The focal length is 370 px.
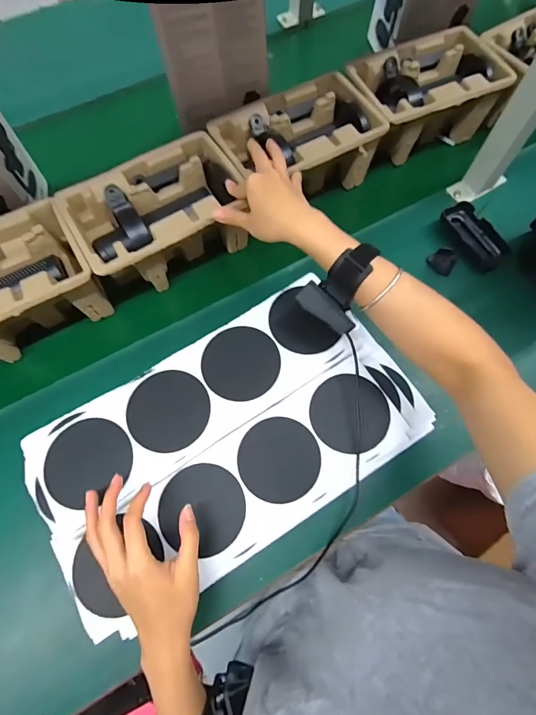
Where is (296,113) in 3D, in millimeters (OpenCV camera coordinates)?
(43, -370, 557)

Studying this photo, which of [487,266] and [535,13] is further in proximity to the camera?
[535,13]

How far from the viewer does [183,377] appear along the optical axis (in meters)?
0.44

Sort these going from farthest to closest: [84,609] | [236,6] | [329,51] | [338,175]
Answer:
[329,51] > [338,175] > [236,6] > [84,609]

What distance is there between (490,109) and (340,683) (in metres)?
0.78

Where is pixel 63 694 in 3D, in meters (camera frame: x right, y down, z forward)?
(-0.217, 0.358, 0.390)

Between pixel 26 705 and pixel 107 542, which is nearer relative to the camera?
pixel 107 542

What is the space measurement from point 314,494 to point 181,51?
597 millimetres

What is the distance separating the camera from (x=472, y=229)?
1.823 feet

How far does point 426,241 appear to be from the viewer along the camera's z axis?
56.9 cm

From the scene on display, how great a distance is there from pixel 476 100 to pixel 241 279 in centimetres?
45.0

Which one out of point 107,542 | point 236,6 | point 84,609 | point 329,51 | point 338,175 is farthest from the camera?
point 329,51

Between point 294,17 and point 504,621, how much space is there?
1018mm

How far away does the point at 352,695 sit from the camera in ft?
0.72

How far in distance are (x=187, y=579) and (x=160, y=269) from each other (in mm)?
374

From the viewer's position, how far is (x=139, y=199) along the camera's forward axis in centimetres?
48.6

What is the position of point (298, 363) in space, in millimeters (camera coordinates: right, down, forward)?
(38, 8, 457)

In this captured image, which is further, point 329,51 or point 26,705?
point 329,51

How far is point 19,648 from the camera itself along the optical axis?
16.07 inches

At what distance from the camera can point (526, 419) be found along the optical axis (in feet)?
0.93

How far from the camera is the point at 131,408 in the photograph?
425 mm

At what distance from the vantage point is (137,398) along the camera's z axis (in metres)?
0.43

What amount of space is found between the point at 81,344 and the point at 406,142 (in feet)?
1.94
